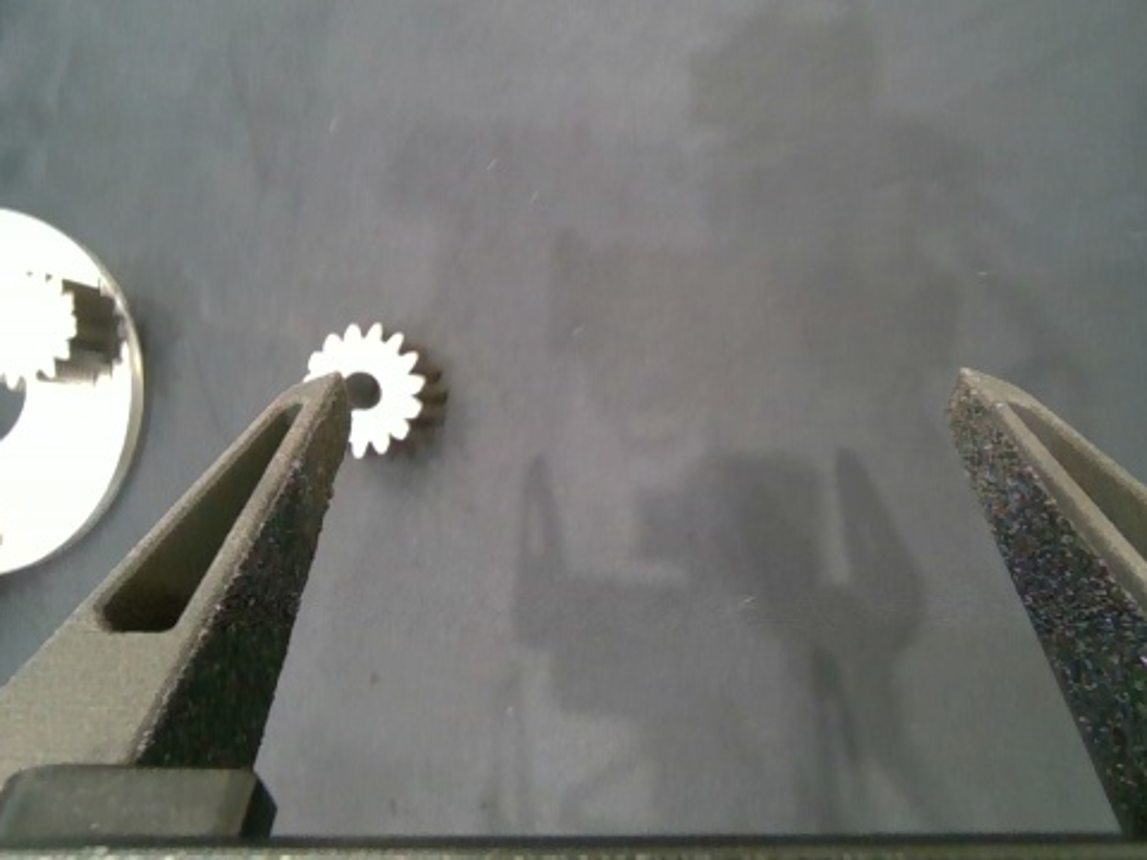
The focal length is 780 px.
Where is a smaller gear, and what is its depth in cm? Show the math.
Pixel: (48, 321)
Edge pixels: (39, 275), (49, 382)
Apparent span = √((49 − 39)² + (382 − 275)²) = 107 px
Actual span ≈ 3.7 cm
Distance = focal length × actual span / apparent span = 780 × 3.7 / 107 = 27.0 cm
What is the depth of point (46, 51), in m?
0.305
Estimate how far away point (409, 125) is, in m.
0.279
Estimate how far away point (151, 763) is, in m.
0.067
